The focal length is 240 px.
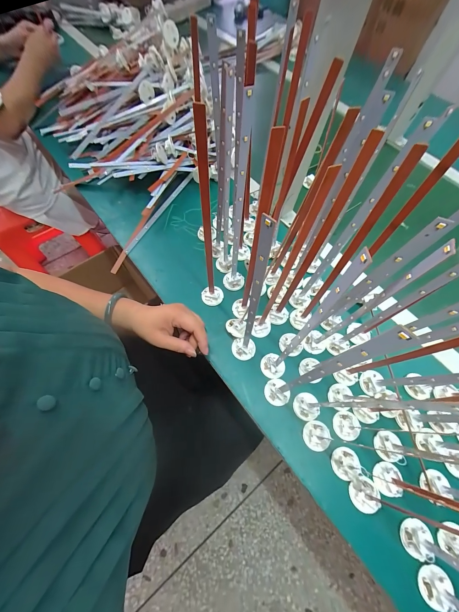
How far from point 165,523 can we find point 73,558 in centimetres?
39.5

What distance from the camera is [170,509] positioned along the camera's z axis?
47.0 centimetres

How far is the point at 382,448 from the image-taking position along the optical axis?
0.334 meters

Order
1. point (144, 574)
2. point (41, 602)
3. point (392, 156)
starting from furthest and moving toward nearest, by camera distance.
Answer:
point (144, 574)
point (392, 156)
point (41, 602)

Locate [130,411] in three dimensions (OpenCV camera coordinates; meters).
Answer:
(-0.103, 0.110, 0.245)

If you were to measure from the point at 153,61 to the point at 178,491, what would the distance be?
0.885 metres

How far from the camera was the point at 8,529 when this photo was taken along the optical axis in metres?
0.141

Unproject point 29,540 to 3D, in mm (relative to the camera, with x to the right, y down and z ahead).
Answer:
(-122, 143, 144)

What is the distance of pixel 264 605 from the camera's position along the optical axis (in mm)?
778

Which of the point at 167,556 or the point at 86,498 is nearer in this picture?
the point at 86,498

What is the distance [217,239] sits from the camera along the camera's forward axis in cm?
44.9

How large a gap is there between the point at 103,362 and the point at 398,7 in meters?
1.953

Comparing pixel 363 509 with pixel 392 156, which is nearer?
pixel 363 509

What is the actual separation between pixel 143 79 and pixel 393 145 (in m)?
0.641

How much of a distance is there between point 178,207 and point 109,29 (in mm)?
652

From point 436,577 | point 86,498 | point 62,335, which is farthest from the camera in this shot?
point 436,577

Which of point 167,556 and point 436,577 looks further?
point 167,556

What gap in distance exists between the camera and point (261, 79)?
747 millimetres

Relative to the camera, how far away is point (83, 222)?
0.848 m

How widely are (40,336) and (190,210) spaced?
0.389 metres

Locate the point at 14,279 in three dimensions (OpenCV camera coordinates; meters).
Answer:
(-0.208, -0.026, 0.228)

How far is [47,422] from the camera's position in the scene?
0.185 metres

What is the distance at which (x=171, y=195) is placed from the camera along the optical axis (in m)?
0.509
